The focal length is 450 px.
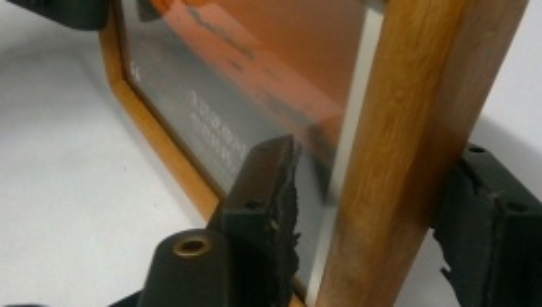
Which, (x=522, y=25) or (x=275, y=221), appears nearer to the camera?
(x=275, y=221)

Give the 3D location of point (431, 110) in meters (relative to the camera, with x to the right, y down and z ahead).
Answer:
(0.025, -0.007, 0.067)

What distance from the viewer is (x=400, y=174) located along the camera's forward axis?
2.91 inches

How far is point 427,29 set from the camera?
0.060 meters

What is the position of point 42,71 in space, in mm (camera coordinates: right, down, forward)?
(-129, -47, 270)

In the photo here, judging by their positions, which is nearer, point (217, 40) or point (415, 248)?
point (415, 248)

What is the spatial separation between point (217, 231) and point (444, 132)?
4.1 centimetres

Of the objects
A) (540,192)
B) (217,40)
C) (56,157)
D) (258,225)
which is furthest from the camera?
(56,157)

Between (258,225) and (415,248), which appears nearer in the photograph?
(258,225)

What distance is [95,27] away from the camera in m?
0.188

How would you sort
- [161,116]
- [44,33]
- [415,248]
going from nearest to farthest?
1. [415,248]
2. [161,116]
3. [44,33]

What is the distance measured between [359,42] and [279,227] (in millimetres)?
33

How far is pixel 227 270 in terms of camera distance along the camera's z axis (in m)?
0.064

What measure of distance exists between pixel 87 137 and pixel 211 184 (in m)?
0.089

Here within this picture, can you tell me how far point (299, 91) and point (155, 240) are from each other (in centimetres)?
11.5

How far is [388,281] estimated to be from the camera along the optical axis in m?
0.095

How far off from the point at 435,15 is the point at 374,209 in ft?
0.117

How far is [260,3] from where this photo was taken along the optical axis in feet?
0.304

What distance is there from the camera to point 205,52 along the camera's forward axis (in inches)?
5.29

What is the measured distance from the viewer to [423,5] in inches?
2.34

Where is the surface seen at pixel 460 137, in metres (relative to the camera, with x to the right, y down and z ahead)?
(0.035, -0.003, 0.078)

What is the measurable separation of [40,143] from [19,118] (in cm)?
2.7

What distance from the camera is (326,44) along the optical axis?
7.9 cm
